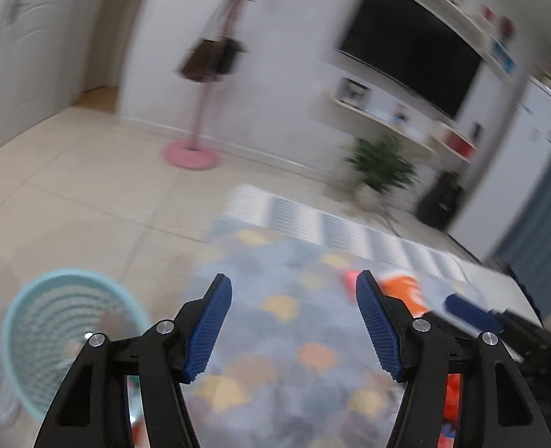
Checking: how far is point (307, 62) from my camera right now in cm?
130.9 cm
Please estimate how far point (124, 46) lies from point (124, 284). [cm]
292.1 cm
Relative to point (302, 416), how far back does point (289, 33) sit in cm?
98.6 cm
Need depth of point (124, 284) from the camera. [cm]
66.7 cm
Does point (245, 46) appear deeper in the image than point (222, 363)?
yep
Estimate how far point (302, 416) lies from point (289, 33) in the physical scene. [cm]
168.4 cm
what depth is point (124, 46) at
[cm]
197.2 cm
